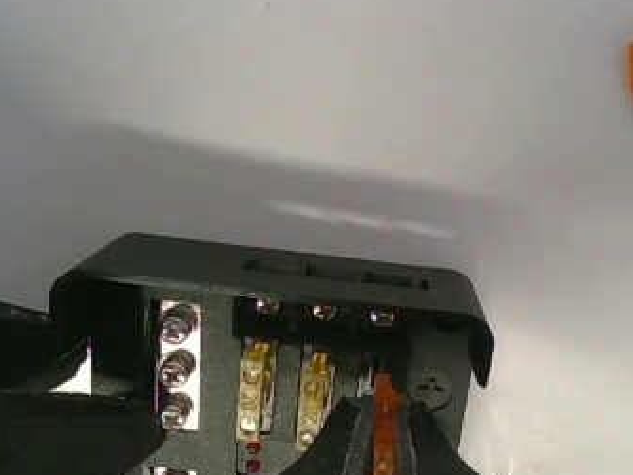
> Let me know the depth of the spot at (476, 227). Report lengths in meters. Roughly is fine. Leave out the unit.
0.17
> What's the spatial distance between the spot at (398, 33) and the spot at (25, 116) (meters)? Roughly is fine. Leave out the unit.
0.08
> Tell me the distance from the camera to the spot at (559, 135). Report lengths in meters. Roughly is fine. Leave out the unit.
0.17
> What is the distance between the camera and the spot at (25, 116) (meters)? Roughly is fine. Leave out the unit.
0.18
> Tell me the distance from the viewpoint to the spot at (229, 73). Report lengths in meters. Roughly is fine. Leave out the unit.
0.17
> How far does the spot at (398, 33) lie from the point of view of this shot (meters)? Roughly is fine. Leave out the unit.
0.16
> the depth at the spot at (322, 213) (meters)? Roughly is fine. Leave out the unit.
0.18
